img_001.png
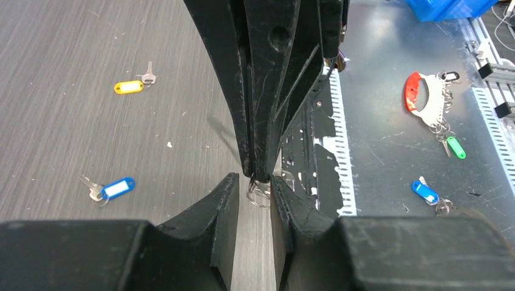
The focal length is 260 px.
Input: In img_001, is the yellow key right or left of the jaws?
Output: left
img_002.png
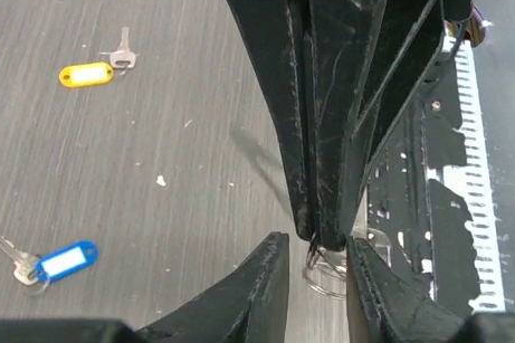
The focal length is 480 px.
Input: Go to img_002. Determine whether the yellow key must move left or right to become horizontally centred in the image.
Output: right
